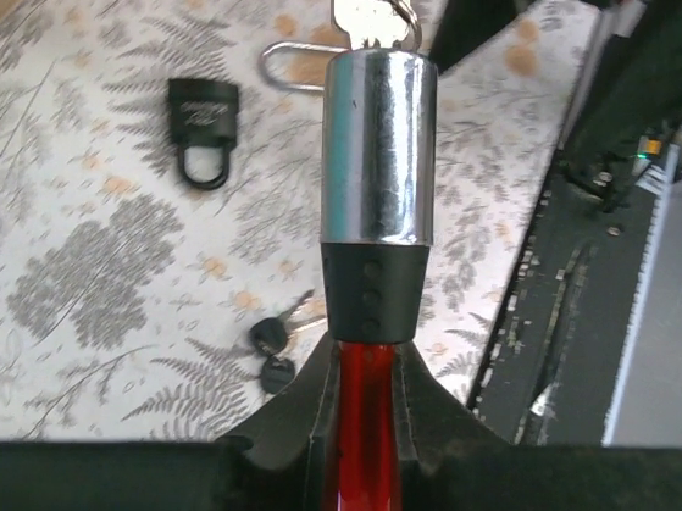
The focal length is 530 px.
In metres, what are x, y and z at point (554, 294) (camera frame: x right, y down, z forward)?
(0.195, 0.035, 0.464)

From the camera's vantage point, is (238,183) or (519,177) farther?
(519,177)

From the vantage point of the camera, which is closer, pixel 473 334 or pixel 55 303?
pixel 55 303

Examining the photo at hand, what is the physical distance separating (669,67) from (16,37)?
1.504ft

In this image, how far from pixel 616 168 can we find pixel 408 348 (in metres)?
0.476

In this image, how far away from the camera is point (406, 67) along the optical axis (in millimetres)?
108

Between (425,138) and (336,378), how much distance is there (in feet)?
0.175

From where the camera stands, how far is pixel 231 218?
423 millimetres

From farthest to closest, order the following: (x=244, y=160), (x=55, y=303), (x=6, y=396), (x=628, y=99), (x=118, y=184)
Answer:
(x=244, y=160) > (x=118, y=184) > (x=55, y=303) > (x=6, y=396) > (x=628, y=99)

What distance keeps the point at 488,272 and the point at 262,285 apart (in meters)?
0.196

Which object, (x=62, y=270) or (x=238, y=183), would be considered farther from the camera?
(x=238, y=183)

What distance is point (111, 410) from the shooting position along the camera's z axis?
0.366 metres

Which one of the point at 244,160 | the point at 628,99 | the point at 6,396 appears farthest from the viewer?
the point at 244,160

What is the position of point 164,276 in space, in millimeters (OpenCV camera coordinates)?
(-131, 16, 399)

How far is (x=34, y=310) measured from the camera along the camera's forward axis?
0.375 metres

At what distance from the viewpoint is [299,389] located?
0.099m

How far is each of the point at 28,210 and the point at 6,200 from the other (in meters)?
0.016

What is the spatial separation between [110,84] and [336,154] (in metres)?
0.389

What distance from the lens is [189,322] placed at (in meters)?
0.393

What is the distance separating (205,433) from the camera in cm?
37.3

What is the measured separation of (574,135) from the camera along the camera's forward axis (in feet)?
0.600

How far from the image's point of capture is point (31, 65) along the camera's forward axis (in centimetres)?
42.6

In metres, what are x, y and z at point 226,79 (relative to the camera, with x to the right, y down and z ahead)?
(-0.090, -0.139, 0.426)
